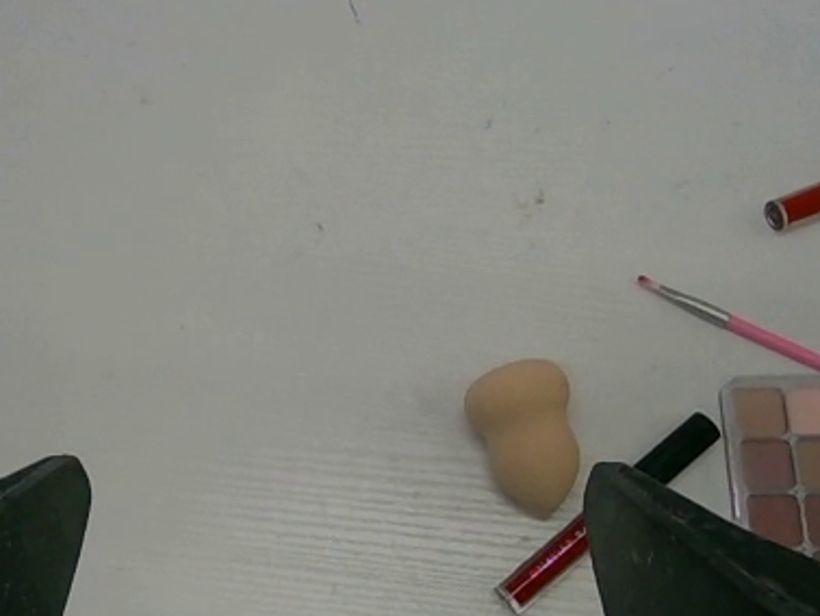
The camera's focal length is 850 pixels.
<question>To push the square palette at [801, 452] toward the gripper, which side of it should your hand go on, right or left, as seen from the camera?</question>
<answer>right</answer>
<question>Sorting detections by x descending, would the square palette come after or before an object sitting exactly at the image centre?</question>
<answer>before</answer>
